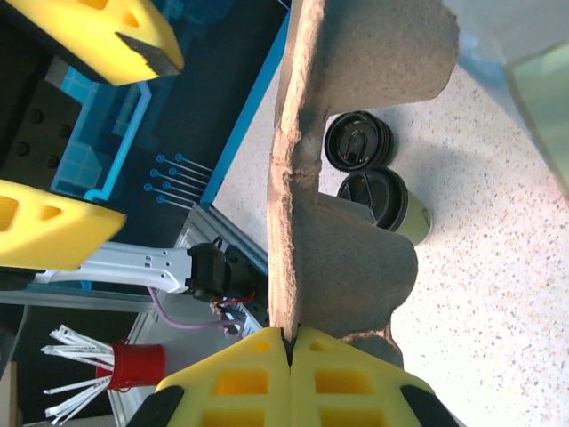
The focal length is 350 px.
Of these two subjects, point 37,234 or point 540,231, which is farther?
point 540,231

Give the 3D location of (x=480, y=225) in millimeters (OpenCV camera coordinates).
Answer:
(227, 10, 403)

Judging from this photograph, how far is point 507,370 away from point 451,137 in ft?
0.922

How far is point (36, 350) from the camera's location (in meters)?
1.825

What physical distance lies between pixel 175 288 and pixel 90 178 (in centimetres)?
36.5

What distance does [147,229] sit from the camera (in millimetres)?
838

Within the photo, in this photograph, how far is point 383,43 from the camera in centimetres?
8.4

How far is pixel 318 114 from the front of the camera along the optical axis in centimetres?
8.7

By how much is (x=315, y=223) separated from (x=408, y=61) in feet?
0.161

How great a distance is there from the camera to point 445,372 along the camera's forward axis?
389 millimetres

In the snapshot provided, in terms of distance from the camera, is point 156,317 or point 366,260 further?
point 156,317

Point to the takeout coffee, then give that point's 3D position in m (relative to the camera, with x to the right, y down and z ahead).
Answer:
[385,206], at (0.103, -0.011, 0.359)

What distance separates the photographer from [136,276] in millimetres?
490

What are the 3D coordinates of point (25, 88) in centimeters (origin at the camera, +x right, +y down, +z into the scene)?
(-11.3, -5.6, 14.9)

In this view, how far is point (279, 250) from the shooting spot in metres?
0.087

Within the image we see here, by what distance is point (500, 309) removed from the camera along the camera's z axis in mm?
368

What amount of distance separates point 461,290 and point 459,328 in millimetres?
43
